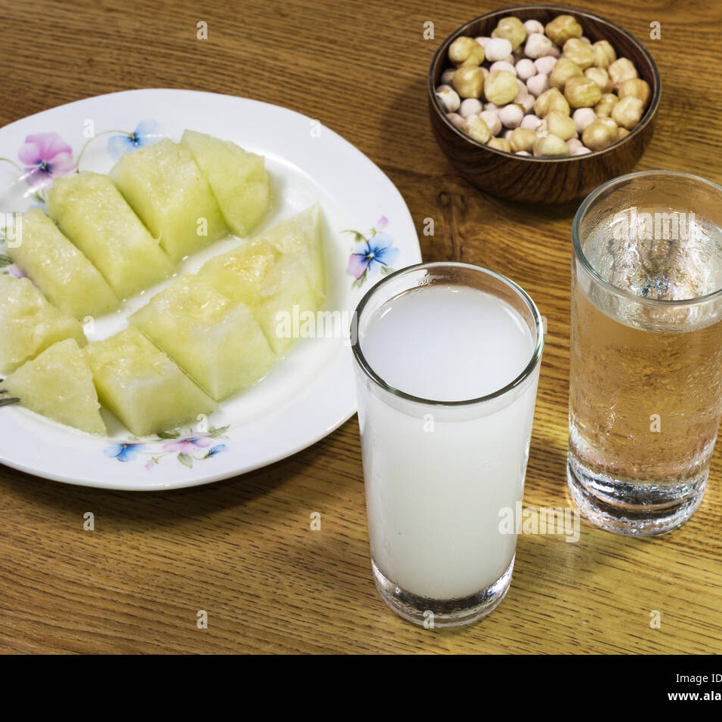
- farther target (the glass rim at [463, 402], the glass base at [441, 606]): The glass base.
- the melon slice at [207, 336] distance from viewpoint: 60.1 cm.
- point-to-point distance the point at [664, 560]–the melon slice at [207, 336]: 18.9 cm.
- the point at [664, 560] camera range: 55.3 cm.
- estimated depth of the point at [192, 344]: 60.7 cm.
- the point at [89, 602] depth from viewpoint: 55.3 cm.
